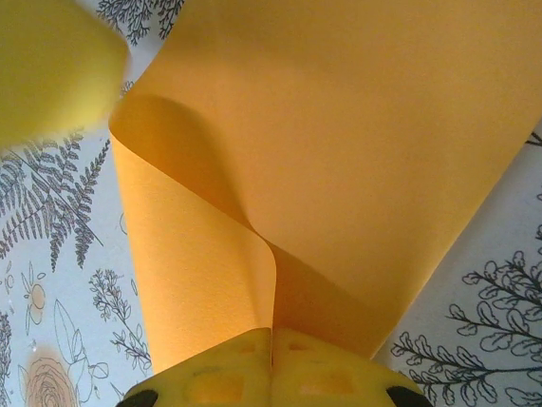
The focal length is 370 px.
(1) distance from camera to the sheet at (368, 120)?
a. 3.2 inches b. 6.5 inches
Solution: a. 3.2 inches
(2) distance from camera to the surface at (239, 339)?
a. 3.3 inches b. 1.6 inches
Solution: a. 3.3 inches
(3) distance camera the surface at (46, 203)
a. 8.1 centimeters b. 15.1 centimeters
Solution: b. 15.1 centimeters
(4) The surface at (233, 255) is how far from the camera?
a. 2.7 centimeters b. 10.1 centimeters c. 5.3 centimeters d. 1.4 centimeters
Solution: b. 10.1 centimeters
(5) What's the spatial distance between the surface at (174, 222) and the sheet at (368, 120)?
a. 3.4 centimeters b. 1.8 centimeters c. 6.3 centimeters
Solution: c. 6.3 centimeters
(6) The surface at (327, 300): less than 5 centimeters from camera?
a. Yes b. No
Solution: b. No
